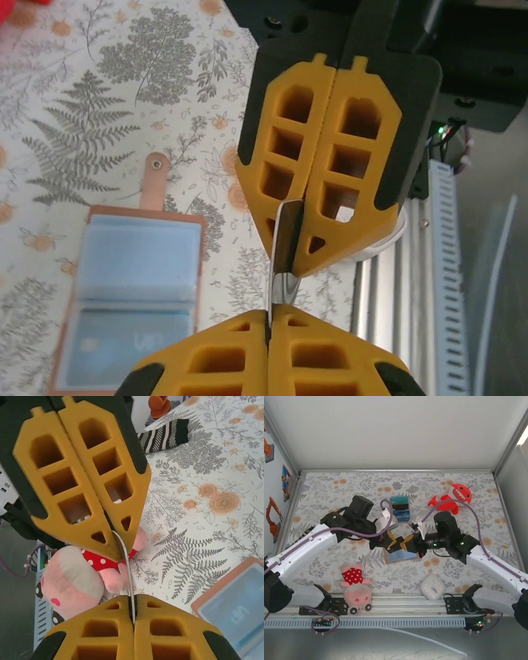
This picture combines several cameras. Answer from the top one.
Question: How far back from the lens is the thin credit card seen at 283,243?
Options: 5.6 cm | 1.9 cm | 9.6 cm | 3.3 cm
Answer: 9.6 cm

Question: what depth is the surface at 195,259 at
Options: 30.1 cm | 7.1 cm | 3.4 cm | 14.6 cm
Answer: 30.1 cm

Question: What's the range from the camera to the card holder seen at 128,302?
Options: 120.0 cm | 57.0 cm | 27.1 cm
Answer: 27.1 cm

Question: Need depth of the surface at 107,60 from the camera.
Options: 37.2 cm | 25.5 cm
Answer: 37.2 cm

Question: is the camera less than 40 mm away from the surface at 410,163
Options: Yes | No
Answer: No

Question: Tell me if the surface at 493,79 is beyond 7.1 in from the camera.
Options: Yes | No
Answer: No

